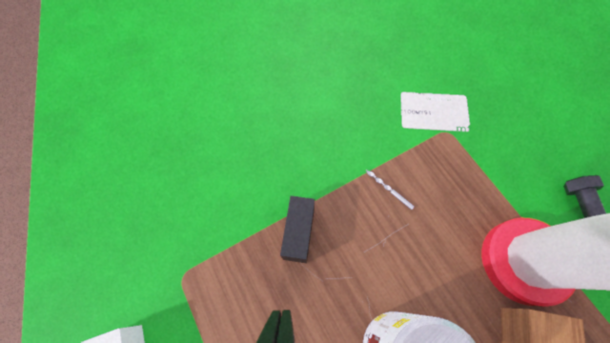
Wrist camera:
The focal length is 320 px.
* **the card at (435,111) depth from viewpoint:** 0.426 metres.
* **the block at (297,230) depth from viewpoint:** 0.333 metres.
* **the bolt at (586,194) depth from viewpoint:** 0.358 metres.
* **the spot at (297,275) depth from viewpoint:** 0.354 metres.
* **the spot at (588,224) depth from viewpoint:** 0.242 metres.
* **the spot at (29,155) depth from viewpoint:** 1.387 metres.
